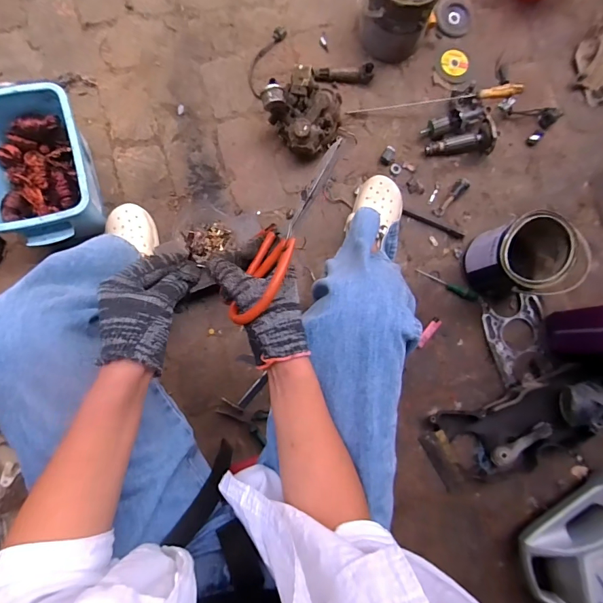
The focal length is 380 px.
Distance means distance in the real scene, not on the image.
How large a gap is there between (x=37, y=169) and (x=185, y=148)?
29.2 cm

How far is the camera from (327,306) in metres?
0.415

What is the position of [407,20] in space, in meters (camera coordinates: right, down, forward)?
(0.217, -0.572, 0.802)

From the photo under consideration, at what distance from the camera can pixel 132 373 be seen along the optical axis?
0.338 m

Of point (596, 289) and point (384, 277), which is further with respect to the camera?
point (596, 289)

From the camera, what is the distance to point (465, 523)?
80.5cm

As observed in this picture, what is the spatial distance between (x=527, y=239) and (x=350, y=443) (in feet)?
2.279

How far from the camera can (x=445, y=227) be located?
2.790 feet

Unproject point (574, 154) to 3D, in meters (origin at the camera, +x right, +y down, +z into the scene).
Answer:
(0.612, -0.327, 0.872)

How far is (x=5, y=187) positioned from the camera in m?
0.728

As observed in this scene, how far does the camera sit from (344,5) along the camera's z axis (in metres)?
0.899

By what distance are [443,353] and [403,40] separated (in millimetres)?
686

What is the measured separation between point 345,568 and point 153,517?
0.810ft

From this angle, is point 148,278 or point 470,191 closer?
point 148,278

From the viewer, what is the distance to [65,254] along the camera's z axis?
49.7 cm

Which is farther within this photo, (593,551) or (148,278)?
(593,551)

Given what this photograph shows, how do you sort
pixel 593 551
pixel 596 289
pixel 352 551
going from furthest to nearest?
pixel 596 289 → pixel 593 551 → pixel 352 551

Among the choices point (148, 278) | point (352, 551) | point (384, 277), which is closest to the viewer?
point (352, 551)

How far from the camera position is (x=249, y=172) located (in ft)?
2.798

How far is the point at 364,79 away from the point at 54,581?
1002 millimetres

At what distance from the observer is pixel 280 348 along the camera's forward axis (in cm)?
36.9

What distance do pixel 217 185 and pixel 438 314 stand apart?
56.5cm

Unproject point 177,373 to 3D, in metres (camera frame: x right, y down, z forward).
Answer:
(-0.267, 0.157, 0.808)
